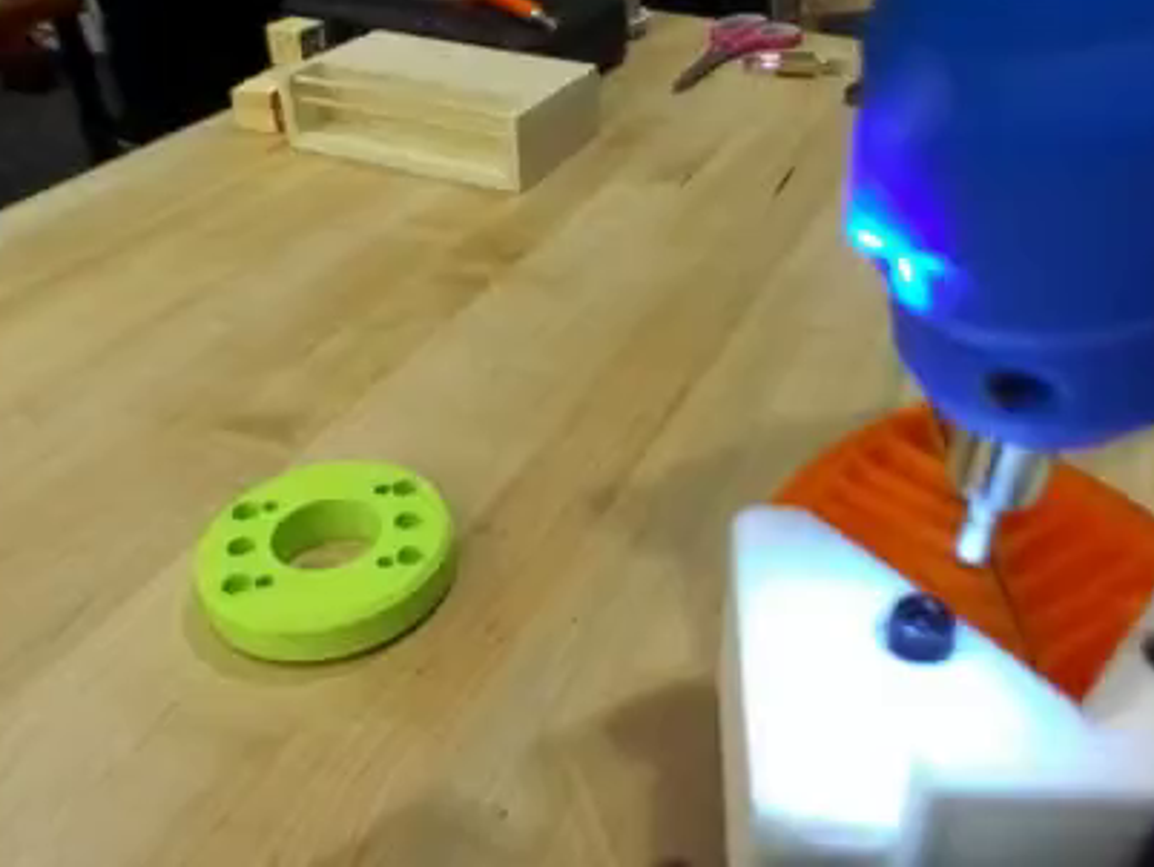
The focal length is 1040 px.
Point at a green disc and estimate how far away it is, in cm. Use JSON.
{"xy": [325, 555], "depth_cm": 38.9}
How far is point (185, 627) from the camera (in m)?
0.363
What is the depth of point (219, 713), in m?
0.333
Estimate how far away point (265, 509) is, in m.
0.386
